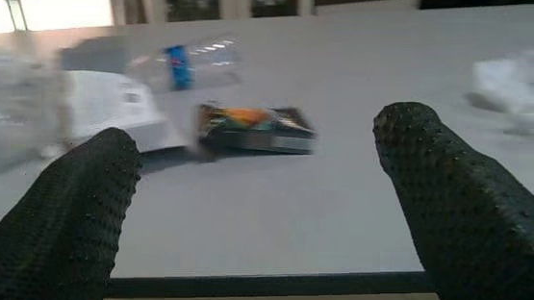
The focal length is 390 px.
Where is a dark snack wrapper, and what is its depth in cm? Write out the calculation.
Position in the image: (254, 129)
Edge pixels: (197, 126), (313, 131)
Size in the image = √((313 − 197)² + (131 − 126)²) = 116 px
Actual size ≈ 9.4 cm
Depth = focal length × actual size / size in the image = 390 × 9.4 / 116 = 31.6 cm
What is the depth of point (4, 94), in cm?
33.1
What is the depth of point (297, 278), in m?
0.21
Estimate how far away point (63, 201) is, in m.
0.07
